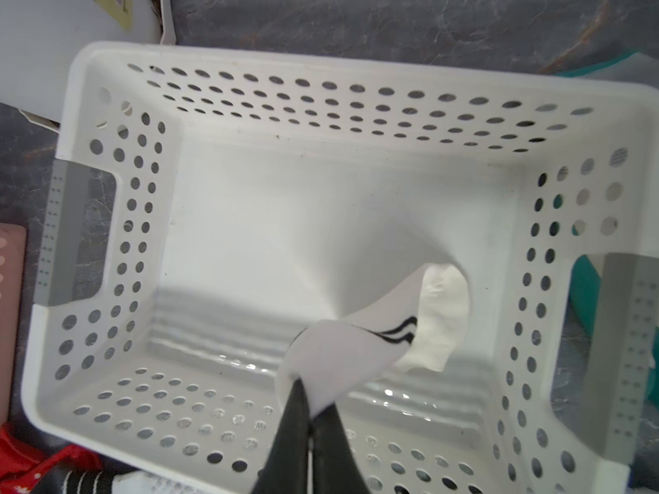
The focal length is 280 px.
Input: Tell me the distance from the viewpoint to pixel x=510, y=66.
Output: Roughly 21 cm.
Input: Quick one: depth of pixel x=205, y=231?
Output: Roughly 22 cm.
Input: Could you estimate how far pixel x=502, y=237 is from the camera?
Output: Roughly 20 cm.
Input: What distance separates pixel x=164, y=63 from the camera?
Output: Roughly 15 cm.
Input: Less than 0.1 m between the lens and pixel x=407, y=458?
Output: No.
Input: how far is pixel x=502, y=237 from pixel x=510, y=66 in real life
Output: Roughly 12 cm.
